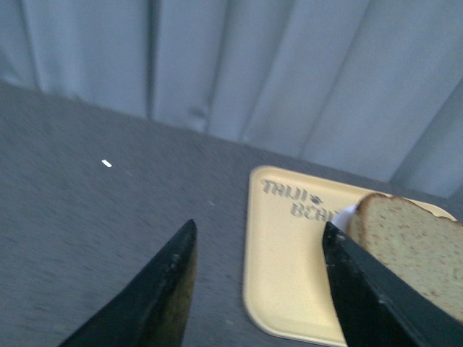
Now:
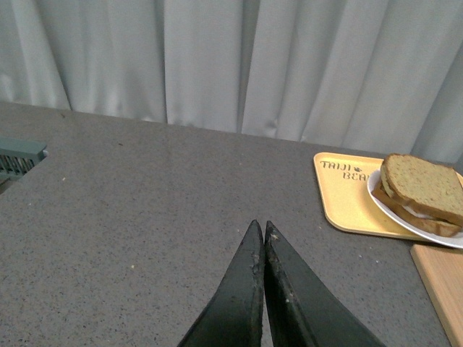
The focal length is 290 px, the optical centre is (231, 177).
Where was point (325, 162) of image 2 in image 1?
[269, 182]
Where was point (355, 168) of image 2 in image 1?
[313, 198]
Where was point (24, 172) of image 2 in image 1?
out of view
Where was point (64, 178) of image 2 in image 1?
out of view
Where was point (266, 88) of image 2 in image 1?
[189, 53]
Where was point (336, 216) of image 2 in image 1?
[263, 299]
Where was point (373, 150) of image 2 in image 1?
[344, 168]
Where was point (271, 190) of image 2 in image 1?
[164, 231]
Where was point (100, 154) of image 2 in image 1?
out of view
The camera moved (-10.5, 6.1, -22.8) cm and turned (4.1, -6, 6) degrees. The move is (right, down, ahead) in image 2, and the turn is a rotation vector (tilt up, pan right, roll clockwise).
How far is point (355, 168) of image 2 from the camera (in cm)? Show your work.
Same point in image 1: (313, 198)
Lens distortion: small
Corrected for the turn = (313, 198) rotated by (-4.1, 6, -6) degrees = (351, 209)
Parallax in y = 209 - 168 = 41 px
Pixels from centre = 209 - 177 = 32 px
Depth = (focal length × move down - pixels from centre × move ahead) / parallax = (290 × 6.1 - 32 × (-22.8)) / 41 = (1769 - (-729.6)) / 41 = 2498.6 / 41 = 60.9 cm
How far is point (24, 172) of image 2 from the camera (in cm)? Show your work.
Same point in image 1: out of view, so can't triangulate
Depth ≈ 60.9 cm
